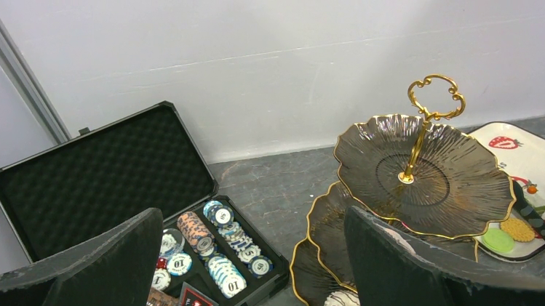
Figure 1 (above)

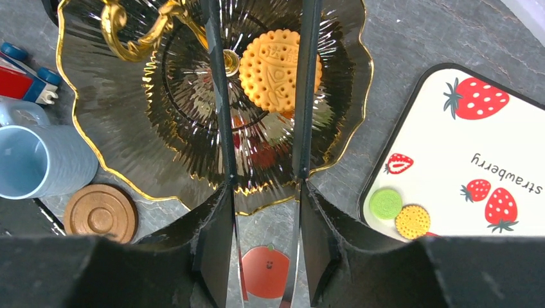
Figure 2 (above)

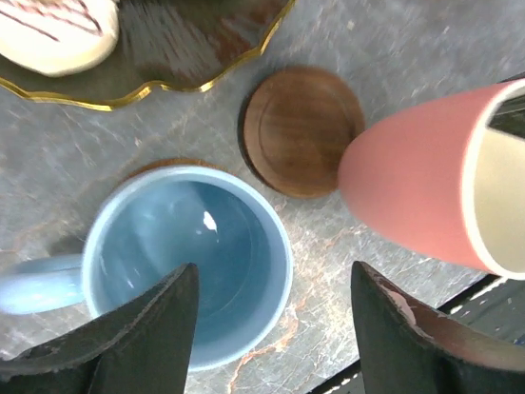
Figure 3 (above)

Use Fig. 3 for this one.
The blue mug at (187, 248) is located 12.2 centimeters from the end effector's fingertips.
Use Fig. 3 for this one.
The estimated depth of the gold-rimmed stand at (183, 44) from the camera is 23.8 centimeters.
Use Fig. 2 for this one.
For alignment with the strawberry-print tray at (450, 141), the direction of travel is right.
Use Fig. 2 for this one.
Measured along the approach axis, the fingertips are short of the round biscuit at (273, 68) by 5.8 centimeters.
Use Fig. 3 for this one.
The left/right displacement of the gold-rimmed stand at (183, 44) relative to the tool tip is 5.2 centimeters to the left.
